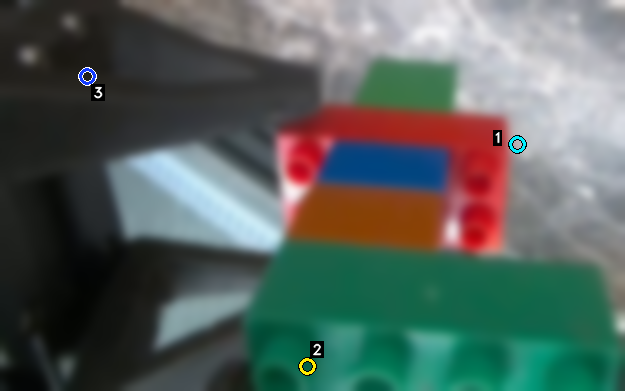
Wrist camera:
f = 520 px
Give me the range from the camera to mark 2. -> 9.5cm
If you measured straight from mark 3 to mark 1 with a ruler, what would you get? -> 23.7cm
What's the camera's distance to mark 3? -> 12.8cm
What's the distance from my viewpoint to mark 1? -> 29.1cm
